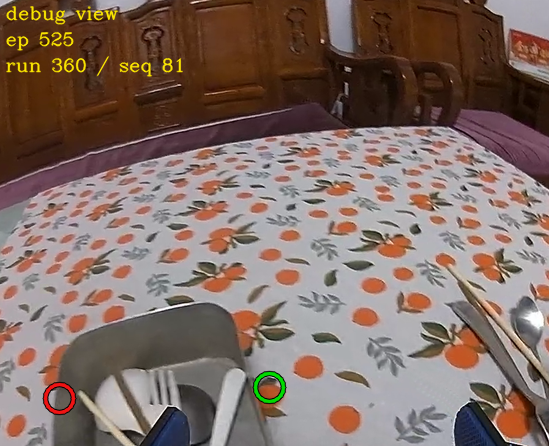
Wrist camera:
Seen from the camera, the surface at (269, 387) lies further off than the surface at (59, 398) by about 5.6 cm.
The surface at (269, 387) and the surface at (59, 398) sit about 14.2 cm from each other.
